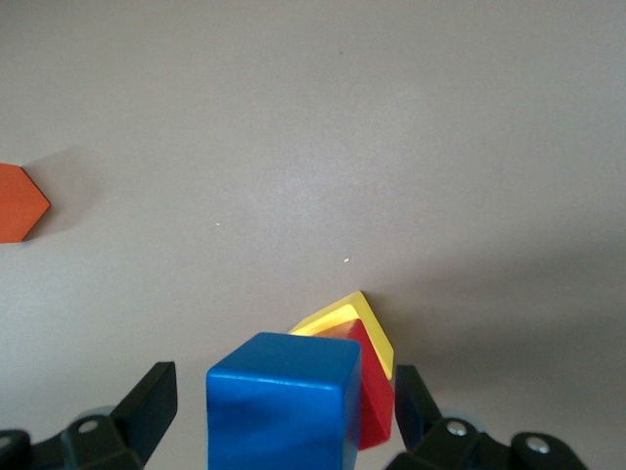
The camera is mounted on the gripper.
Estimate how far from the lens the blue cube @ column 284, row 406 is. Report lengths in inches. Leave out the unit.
5.0

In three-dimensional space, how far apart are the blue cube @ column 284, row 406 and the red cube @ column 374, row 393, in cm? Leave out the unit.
5.9

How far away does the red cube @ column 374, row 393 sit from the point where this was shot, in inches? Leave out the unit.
6.7

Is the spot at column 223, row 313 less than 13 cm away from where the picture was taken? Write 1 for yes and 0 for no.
0

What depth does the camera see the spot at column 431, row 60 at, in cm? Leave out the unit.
25.0

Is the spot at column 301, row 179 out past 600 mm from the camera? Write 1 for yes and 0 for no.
0

